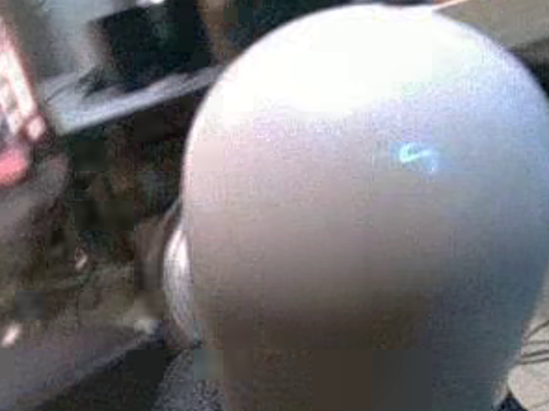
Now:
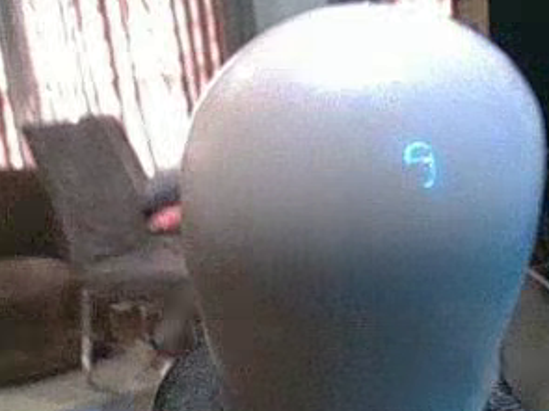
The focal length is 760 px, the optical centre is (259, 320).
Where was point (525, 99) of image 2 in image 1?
on the gripper
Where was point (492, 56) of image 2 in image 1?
on the gripper
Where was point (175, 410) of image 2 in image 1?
on the gripper
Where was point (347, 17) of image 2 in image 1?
on the gripper
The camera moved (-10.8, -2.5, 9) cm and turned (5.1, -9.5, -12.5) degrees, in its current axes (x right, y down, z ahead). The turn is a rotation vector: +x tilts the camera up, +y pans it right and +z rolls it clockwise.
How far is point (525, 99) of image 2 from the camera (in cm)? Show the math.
Same point in image 1: it moves with the camera, so can't triangulate
Depth ≈ 6.2 cm
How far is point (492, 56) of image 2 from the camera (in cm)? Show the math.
Same point in image 1: it moves with the camera, so can't triangulate
Depth ≈ 6.2 cm
